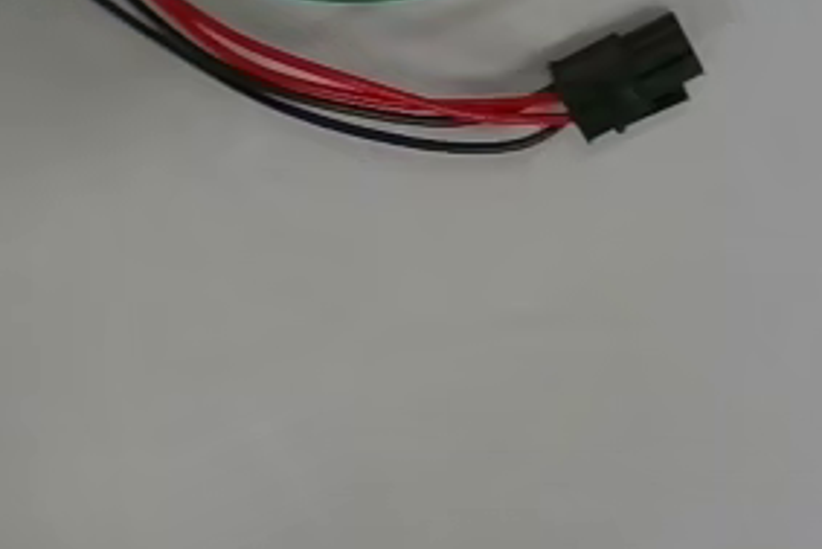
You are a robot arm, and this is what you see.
End to end, the stiff black plug spans about 1.0 inches.
The stiff black plug is roughly 0.7 inches across.
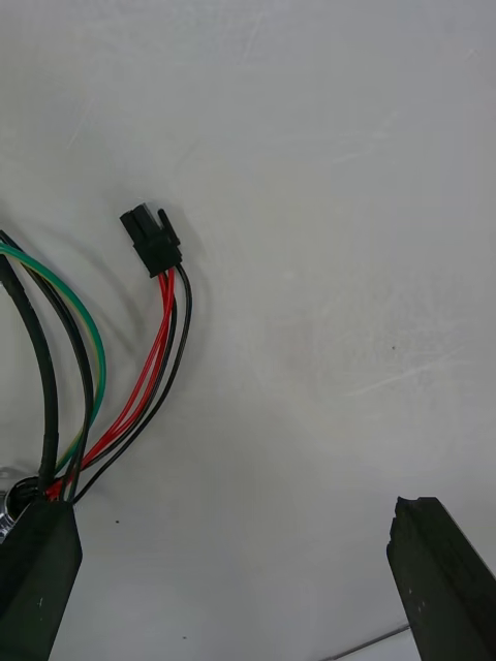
End to end, the black plug spans about 1.1 inches.
The black plug is roughly 0.7 inches across.
